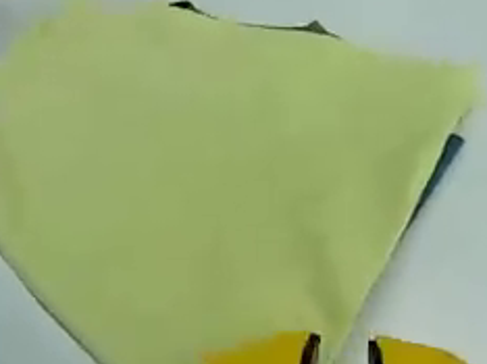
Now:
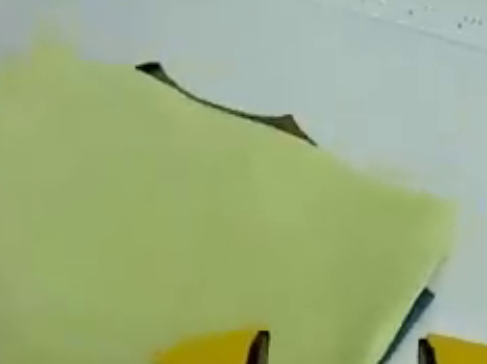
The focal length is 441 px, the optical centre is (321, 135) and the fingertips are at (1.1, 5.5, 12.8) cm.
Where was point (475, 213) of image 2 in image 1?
out of view
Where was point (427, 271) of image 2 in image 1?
[453, 119]
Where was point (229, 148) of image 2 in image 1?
[264, 53]
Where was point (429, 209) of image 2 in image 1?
[452, 72]
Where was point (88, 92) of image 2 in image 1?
[124, 35]
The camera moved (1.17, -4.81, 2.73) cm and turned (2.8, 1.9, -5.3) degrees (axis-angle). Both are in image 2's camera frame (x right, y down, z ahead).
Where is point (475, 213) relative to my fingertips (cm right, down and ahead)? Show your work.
Same point in image 1: out of view, so can't triangulate
Depth by eye ≈ 20.2 cm
Right of the camera ≈ 7.4 cm
Down from the camera ≈ 3.7 cm
From the fingertips = (right, down, depth) - fingertips = (7.4, 3.7, 20.2) - (1.1, 5.5, 12.8) = (6.3, -1.8, 7.4) cm
Between the fingers? no
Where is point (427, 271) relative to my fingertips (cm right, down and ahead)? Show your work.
Same point in image 1: (453, 119)
Lens distortion: small
Corrected for the turn = (453, 119) rotated by (-2.8, -1.9, 5.3) degrees = (437, 152)
Shift in y = 152 - 271 = -119 px
Pixels from centre = 152 - 135 = 17 px
Depth = (focal length · move down - pixels from centre · move ahead) / shift = (441 · (-4.81) - 17 · 2.73) / (-119) = (-2121.21 - 46.41) / (-119) = -2167.62 / (-119) = 18.2 cm
Right of the camera ≈ 4.6 cm
Down from the camera ≈ 5.9 cm
From the fingertips = (right, down, depth) - fingertips = (4.6, 5.9, 18.2) - (1.1, 5.5, 12.8) = (3.5, 0.4, 5.4) cm
Between the fingers? no
